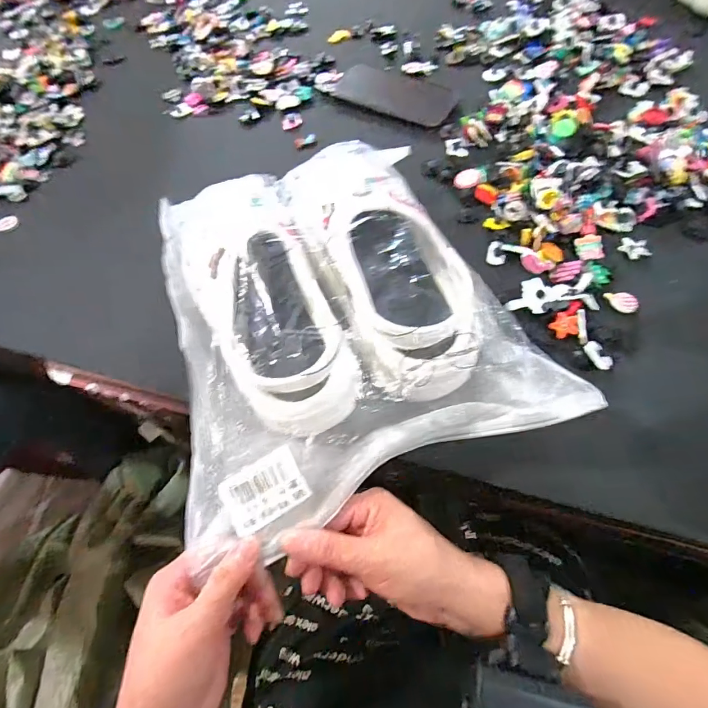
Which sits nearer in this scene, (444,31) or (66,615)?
(444,31)

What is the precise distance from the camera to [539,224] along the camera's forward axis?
0.445 m

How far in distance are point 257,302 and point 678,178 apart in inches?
19.46

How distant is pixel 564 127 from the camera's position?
0.521 metres

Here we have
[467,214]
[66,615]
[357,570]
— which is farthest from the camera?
[66,615]

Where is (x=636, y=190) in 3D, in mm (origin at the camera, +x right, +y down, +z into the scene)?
(314, -182, 472)

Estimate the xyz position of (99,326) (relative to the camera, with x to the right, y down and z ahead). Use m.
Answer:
(-0.370, -0.041, 0.620)

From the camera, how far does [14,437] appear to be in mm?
929

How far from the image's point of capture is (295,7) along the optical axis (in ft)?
2.290

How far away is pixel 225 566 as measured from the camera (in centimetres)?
27.2

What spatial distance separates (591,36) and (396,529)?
29.72 inches

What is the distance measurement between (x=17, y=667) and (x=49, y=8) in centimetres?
108.5

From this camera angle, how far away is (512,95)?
569 millimetres

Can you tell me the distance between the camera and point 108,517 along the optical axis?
2.907ft

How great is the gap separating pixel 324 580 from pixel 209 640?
7.8 cm

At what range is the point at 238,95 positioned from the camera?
59.6cm

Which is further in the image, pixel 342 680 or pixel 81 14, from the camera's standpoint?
pixel 81 14

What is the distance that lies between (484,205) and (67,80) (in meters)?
0.629

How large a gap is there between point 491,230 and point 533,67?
30.9cm

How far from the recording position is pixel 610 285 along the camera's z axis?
432 millimetres

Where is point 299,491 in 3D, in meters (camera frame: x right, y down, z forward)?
(-0.036, 0.091, 0.281)

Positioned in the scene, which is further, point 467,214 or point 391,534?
point 467,214

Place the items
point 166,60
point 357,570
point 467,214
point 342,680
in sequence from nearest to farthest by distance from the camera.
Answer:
point 357,570
point 342,680
point 467,214
point 166,60
